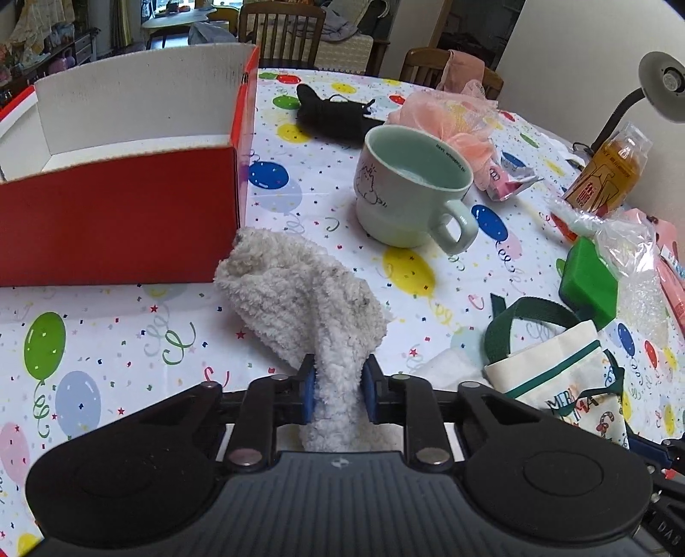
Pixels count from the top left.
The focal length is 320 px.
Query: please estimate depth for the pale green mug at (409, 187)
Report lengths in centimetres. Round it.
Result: Approx. 20 centimetres
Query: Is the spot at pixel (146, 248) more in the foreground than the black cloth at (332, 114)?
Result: Yes
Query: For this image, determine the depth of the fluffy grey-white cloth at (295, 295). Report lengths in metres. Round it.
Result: Approx. 0.16 metres
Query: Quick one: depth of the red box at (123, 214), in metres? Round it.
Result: Approx. 0.14 metres
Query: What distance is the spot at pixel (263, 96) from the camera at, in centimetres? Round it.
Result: Approx. 39 centimetres
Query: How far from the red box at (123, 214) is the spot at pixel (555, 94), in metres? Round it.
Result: Approx. 1.16 metres
